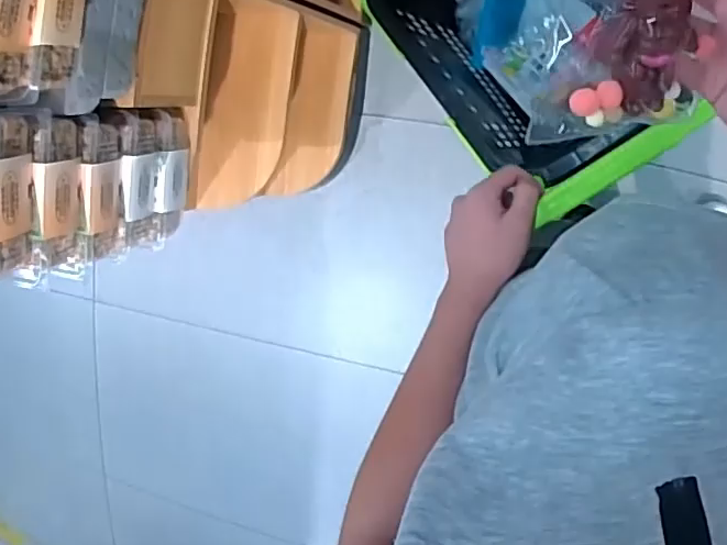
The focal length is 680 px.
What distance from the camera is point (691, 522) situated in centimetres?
21.9

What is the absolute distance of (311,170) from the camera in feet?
4.832

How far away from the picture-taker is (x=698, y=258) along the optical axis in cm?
43.3

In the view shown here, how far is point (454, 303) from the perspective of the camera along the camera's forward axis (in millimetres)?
552

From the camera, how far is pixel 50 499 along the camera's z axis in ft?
7.335

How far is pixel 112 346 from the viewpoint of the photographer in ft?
6.229

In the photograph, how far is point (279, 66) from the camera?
116.2 centimetres

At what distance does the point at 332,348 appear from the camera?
1619mm
